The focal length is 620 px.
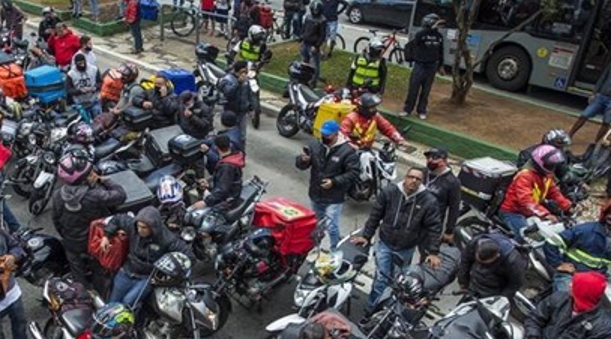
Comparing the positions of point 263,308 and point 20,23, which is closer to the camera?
point 263,308

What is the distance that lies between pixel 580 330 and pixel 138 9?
14926 mm

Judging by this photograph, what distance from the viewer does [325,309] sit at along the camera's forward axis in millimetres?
6273

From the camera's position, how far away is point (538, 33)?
16067mm

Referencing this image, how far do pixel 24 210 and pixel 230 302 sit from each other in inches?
172

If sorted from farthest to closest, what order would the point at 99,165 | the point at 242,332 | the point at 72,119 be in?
the point at 72,119 → the point at 99,165 → the point at 242,332

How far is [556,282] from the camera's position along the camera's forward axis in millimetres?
7249

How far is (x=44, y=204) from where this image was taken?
928 centimetres

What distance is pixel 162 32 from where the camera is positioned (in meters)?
19.8

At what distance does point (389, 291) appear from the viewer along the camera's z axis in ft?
22.9

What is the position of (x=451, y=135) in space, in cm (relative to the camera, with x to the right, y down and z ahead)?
(271, -59, 1291)

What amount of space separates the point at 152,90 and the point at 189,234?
3949mm

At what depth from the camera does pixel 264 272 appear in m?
7.29

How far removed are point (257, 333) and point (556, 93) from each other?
40.1ft

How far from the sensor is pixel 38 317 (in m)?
6.94

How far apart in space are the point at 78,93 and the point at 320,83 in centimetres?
643

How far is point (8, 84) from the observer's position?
1175 centimetres

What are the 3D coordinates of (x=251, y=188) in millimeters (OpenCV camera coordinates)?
(-773, 269, 8547)

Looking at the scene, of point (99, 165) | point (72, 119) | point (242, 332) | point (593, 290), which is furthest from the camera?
point (72, 119)

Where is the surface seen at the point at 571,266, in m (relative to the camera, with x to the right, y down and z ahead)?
(2.76, 1.07, 7.18)

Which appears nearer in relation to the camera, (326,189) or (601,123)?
(326,189)

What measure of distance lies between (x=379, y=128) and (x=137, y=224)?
507cm
